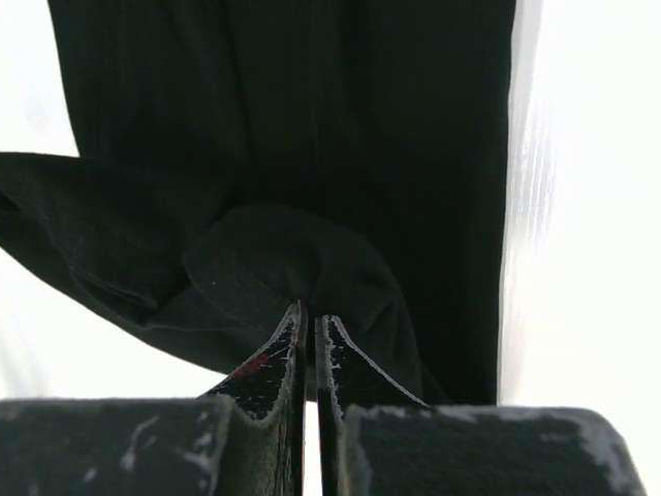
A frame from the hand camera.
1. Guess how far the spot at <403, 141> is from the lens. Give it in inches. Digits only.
7.8
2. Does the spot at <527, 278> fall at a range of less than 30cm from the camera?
yes
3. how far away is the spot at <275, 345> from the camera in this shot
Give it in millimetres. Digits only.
104
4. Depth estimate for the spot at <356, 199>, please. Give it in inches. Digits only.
8.6
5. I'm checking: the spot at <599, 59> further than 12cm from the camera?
yes
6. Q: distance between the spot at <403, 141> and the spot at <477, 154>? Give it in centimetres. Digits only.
3.2
